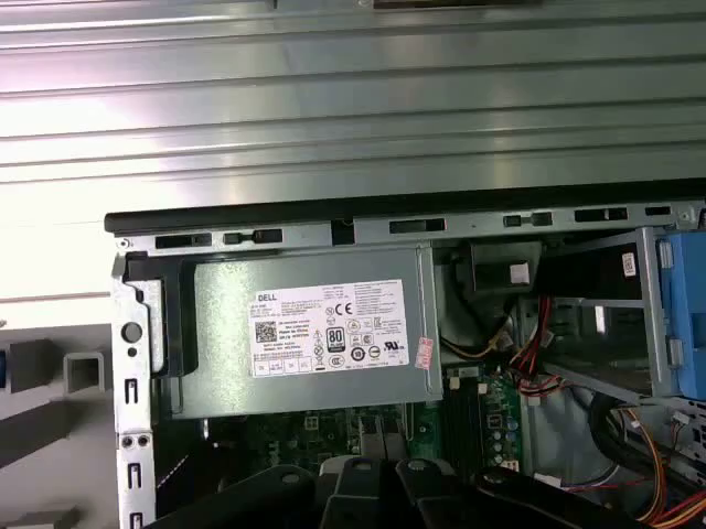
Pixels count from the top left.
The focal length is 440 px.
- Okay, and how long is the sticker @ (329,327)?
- 0.077 metres.
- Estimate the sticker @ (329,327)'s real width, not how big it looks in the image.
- 0.042 metres.
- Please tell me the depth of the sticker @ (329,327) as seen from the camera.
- 0.216 metres.
